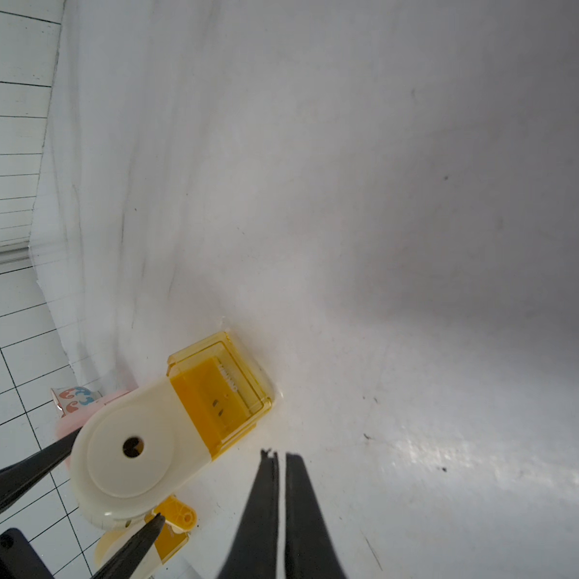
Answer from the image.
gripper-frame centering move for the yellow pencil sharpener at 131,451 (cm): left by 6.8, down by 3.7
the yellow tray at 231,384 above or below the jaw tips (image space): above
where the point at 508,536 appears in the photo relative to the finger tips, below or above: below
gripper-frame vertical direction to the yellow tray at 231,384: down
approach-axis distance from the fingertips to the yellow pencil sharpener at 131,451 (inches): 1.4
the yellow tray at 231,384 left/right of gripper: left
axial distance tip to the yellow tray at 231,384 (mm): 66
